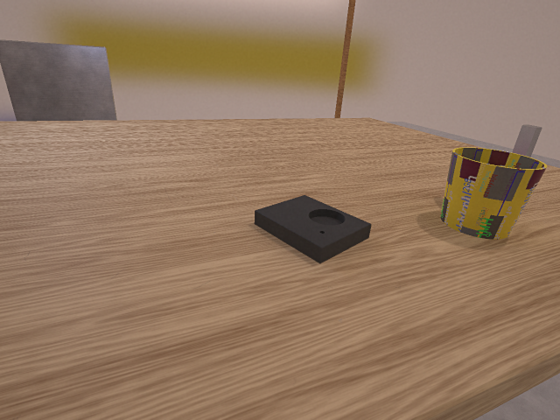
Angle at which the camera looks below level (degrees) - 25 degrees
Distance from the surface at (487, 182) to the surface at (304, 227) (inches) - 7 inches
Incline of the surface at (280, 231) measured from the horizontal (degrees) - 89 degrees
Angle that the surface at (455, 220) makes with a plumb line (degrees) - 5 degrees
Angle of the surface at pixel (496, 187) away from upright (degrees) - 5 degrees
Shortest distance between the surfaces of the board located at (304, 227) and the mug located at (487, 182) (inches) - 4 inches
